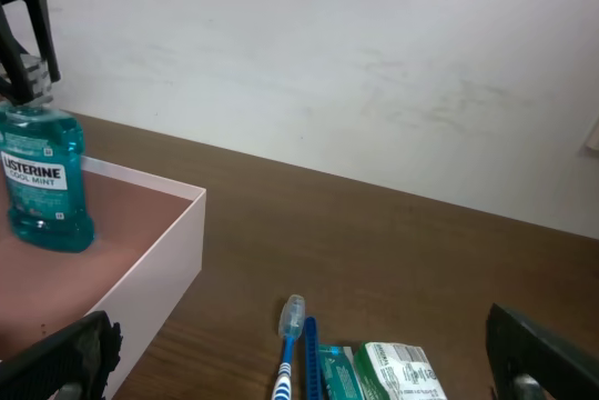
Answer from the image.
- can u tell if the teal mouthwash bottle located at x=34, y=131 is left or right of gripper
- Left, that's it.
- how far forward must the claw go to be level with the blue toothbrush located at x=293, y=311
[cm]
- 17.0 centimetres ahead.
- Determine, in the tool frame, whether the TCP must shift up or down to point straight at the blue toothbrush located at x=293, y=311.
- It's down.
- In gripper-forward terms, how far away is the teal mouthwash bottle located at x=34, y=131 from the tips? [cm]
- I'd say 20.8 centimetres.
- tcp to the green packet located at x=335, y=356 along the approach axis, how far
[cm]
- About 14.1 centimetres.
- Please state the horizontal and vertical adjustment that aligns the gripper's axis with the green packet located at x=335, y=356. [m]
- It's 0.039 metres to the right and 0.166 metres down.
